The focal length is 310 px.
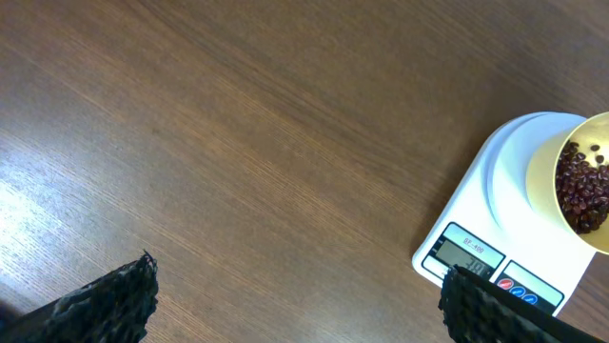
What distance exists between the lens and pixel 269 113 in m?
0.32

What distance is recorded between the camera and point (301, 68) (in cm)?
32.7

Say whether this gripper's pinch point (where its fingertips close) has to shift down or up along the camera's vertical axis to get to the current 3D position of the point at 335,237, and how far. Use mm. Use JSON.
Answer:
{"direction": "down", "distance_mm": 34}

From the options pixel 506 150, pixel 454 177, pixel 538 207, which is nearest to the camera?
pixel 538 207

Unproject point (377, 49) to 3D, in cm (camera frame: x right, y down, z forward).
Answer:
(7.8, -13.3, 33.3)

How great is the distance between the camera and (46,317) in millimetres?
61

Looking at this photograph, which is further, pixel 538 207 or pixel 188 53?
pixel 188 53

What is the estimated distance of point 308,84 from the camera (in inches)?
12.85

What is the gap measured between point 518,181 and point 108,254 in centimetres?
40.9

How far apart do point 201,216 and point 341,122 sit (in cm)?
17.4

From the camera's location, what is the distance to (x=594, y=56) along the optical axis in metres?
0.35

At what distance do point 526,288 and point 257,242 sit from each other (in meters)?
0.28

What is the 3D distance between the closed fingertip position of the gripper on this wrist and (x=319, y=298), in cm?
24.2

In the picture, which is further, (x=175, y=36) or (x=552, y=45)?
(x=552, y=45)

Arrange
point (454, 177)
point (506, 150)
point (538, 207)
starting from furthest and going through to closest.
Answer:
point (454, 177)
point (506, 150)
point (538, 207)

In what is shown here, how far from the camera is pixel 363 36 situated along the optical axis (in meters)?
0.33

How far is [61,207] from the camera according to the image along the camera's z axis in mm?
305

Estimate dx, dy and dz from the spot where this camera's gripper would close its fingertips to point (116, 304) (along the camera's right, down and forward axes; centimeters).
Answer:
(-4.5, -0.1, -2.0)

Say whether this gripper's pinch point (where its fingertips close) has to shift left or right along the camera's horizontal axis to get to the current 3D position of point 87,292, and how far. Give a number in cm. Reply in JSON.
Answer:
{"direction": "left", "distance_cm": 5.0}

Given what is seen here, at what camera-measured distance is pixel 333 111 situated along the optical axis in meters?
0.33

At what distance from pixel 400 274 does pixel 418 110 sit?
0.579 feet

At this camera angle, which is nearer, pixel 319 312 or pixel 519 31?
pixel 319 312

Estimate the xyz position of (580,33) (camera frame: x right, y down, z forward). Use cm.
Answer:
(31.4, -15.8, 34.9)

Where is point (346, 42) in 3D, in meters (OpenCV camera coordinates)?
(0.045, -0.140, 0.331)

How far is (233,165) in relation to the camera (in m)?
0.32

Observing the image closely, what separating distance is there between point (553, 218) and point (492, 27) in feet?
0.71

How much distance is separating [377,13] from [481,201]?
226 mm
